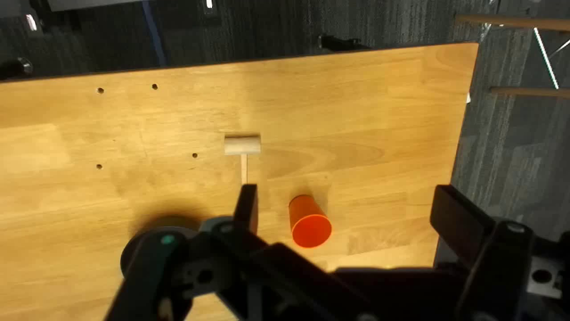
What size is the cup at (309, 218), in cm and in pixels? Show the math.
Physical span ≈ 10.1 cm
Edge pixels: (305, 194), (314, 247)
Apparent span = sqrt((314 - 305)^2 + (247 - 194)^2) = 54 px
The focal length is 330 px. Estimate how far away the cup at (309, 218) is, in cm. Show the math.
Distance = focal length * physical span / apparent span = 330 * 10.1 / 54 = 61.7 cm
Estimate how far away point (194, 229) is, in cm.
63.7
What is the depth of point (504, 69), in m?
1.540
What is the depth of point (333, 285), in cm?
7.9
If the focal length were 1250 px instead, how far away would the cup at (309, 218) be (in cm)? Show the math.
Distance = focal length * physical span / apparent span = 1250 * 10.1 / 54 = 233.8 cm
